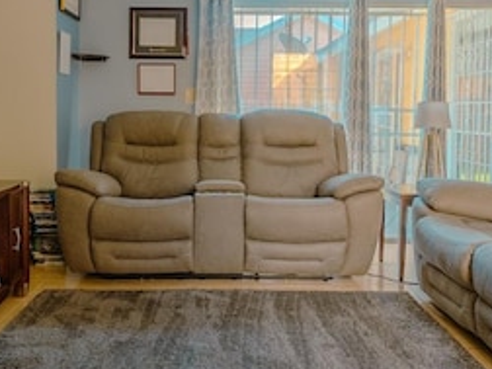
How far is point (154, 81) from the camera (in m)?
4.344
